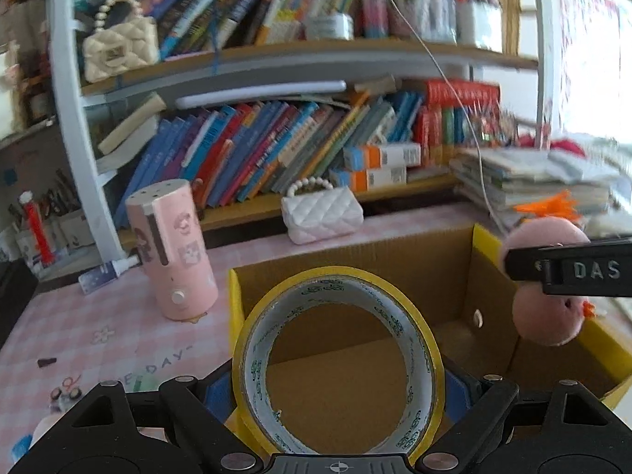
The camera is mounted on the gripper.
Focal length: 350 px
Query: Is it accurate to tell a viewer of this photo that the plush toy sits on the right side of the pink cylinder at pixel column 173, row 253?
Result: yes
Query: Were the wrist camera rolled upside down about its lens axis, would the white quilted purse show up to the right or left of the pink cylinder at pixel column 173, row 253?
Result: left
Query: Tap the plush toy on its side nearest the yellow tape roll. Does it scoot right or left as the camera sees it?
Result: right
Query: With pixel columns counted from the left edge, is the open cardboard box at pixel column 455, row 253's column minus the centre column positive or negative?
Result: positive
Query: If this scene were split into depth-ordered layers for compositing, would the layer for the pink cylinder at pixel column 173, row 253 sit below the layer for the yellow tape roll?
Result: yes
